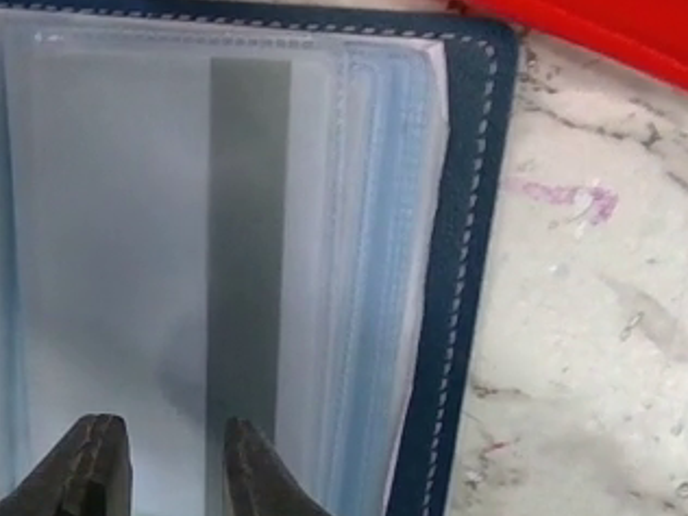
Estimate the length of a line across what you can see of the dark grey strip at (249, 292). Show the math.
True size ~ 1.2 cm
Edges: (211, 291), (280, 294)
Size in pixels = sqrt((280 - 211)**2 + (294 - 291)**2) = 69 px
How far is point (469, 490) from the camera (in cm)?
17.4
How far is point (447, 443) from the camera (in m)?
0.169
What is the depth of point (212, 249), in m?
0.159
